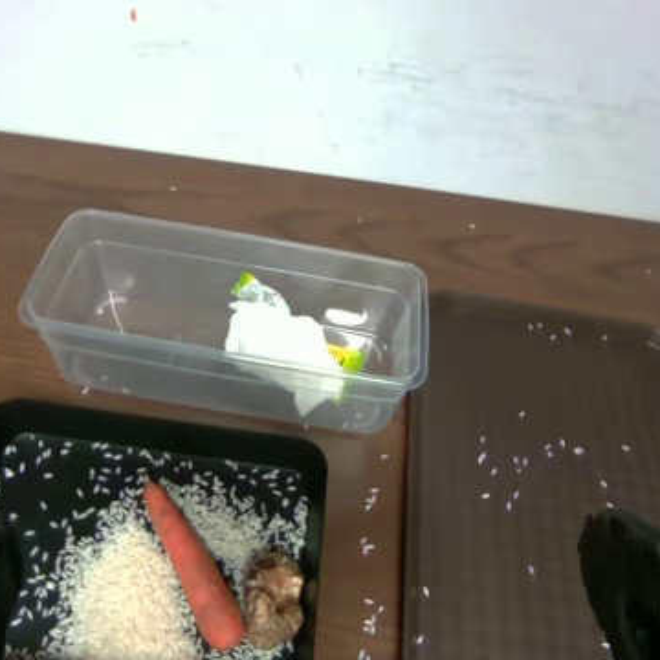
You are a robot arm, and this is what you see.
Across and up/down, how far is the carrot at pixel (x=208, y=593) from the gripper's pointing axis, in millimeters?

It's 65mm left and 270mm down.

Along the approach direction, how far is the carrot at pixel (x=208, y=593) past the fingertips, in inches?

8.5in.

